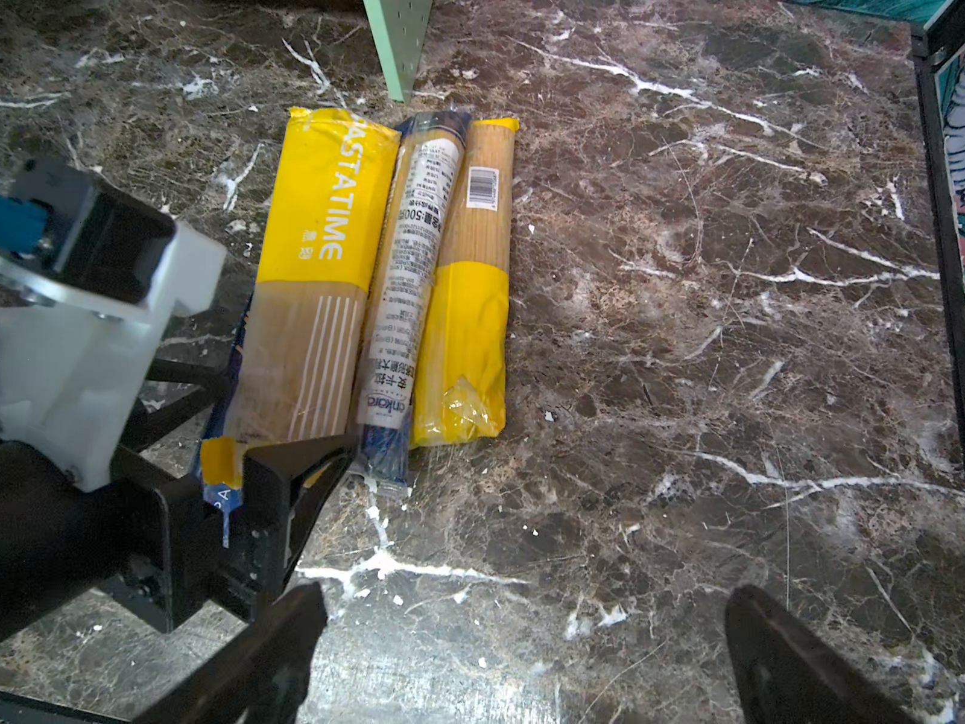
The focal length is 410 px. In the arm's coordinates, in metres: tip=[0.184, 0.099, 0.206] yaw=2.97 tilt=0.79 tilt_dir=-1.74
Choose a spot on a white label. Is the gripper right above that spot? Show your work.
White label: at (397, 333)
Where the gripper would land: (519, 548)
Offset right in the image ≈ -0.081 m
Offset up in the image ≈ 0.130 m
Image right, in the arm's axes = (cos(yaw), sin(yaw)) = (cos(2.97), sin(2.97)) = (-0.985, 0.171)
Image up, in the arm's axes = (-sin(yaw), cos(yaw)) = (-0.171, -0.985)
Move = offset right * image right + offset up * image up = -0.081 * (-0.985, 0.171) + 0.130 * (-0.171, -0.985) = (0.058, -0.142) m
New position = tip + move = (0.184, 0.099) + (0.058, -0.142) = (0.242, -0.043) m
Distance to move = sqrt(0.058^2 + (-0.142)^2) = 0.153 m
Lined up (within 0.02 m)? 0.153 >= 0.02, so no
